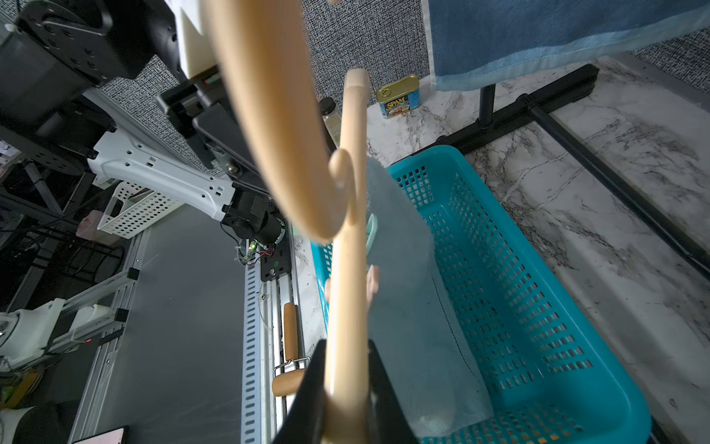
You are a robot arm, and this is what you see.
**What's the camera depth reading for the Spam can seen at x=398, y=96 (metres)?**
0.578

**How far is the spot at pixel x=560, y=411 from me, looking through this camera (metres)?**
0.255

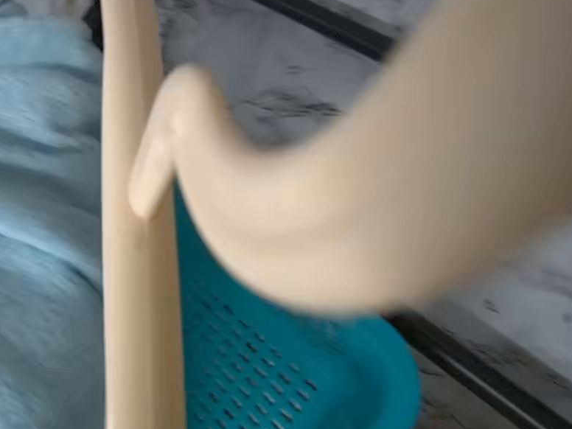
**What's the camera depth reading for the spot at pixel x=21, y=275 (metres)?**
0.179

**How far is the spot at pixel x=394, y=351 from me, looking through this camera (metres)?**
0.269

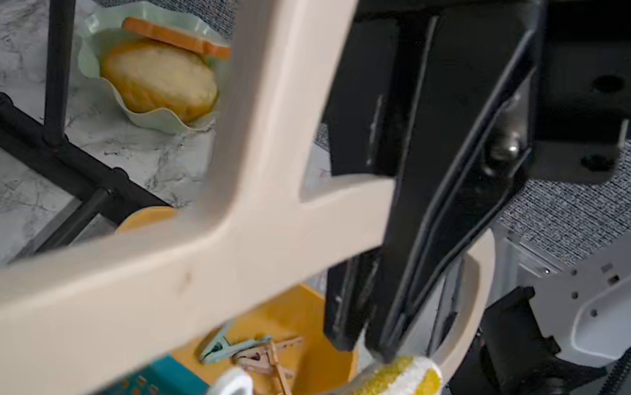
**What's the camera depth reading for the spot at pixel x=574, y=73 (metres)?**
0.153

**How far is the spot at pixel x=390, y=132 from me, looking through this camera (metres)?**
0.131

